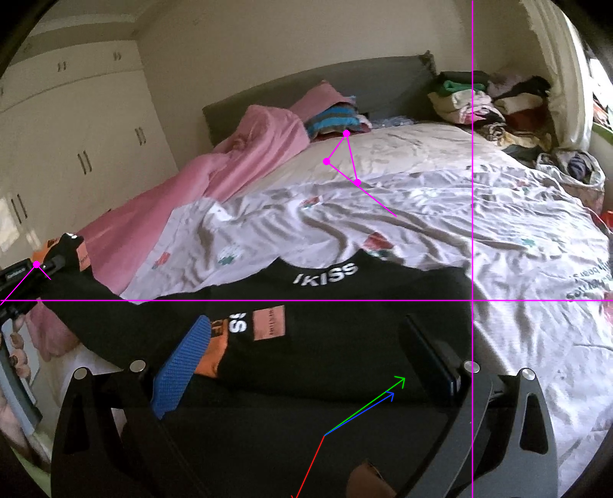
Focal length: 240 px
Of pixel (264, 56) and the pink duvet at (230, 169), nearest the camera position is the pink duvet at (230, 169).
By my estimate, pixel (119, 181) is one hundred seventy centimetres from the camera.
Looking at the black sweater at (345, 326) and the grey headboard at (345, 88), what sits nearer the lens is the black sweater.
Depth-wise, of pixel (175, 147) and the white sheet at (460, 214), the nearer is the white sheet at (460, 214).
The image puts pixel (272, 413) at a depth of nineteen centimetres.
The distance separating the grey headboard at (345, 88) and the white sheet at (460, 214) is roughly one hundred seventy centimetres.
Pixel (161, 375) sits six centimetres from the camera.
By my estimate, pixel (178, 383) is seven centimetres from the camera.
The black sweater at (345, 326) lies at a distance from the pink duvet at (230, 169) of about ninety centimetres.
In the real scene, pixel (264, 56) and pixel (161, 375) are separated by two hundred forty-four centimetres, point to point.
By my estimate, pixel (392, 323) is twenty-four centimetres from the camera.
